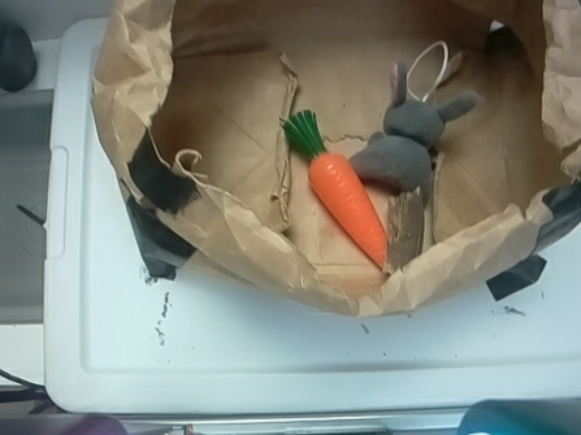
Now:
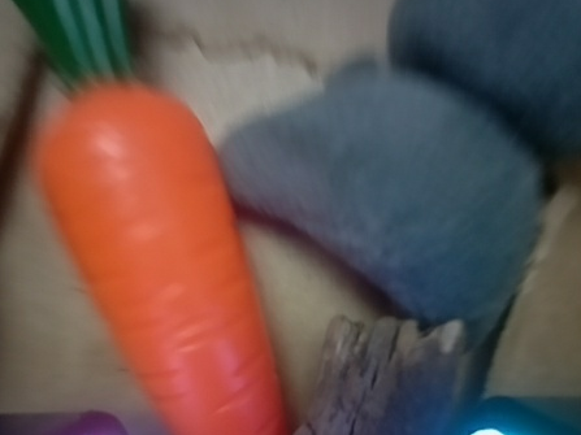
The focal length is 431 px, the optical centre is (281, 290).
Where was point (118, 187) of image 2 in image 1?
[334, 174]
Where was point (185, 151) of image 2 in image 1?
[345, 164]
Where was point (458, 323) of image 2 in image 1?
[419, 187]
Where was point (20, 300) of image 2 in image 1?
[296, 221]
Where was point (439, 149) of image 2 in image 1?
[402, 148]
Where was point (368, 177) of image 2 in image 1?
[389, 158]
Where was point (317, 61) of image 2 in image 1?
[363, 137]
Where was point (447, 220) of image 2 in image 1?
[408, 162]
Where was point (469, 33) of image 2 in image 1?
[402, 125]
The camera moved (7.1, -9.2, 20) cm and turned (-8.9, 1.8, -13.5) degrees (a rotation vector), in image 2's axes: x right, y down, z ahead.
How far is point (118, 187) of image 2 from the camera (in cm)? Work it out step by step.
Same point in image 1: (334, 174)
Lens distortion: small
Without the rotation = (334, 174) rotated by (8.9, -1.8, 13.5) degrees = (358, 115)
Disparity in x = 358 − 118 = 240 px
Pixels from centre = 358 − 281 = 77 px
Depth = (focal length × move right − pixels from centre × move ahead) ÷ disparity = (431 × 7.1 − 77 × 20) ÷ 240 = (3060.1 − 1540) ÷ 240 = 1520.1 ÷ 240 = 6.3 cm
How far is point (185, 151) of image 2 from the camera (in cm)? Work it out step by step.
Same point in image 1: (345, 164)
Lens distortion: small
Without the rotation = (345, 164) rotated by (8.9, -1.8, 13.5) degrees = (372, 107)
Disparity in x = 372 − 185 = 187 px
Pixels from centre = 372 − 281 = 91 px
Depth = (focal length × move right − pixels from centre × move ahead) ÷ disparity = (431 × 7.1 − 91 × 20) ÷ 187 = (3060.1 − 1820) ÷ 187 = 1240.1 ÷ 187 = 6.6 cm
